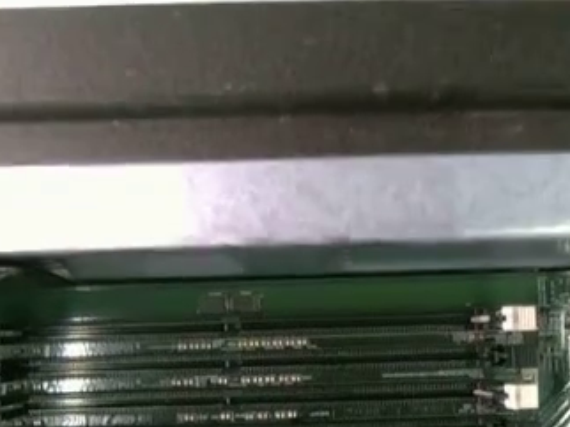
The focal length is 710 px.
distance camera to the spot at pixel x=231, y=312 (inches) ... 7.9
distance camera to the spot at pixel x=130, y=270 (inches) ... 7.9
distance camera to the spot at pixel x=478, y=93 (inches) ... 2.1
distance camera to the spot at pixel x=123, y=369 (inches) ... 7.8
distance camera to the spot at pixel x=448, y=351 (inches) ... 7.6
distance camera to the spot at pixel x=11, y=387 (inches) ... 7.8
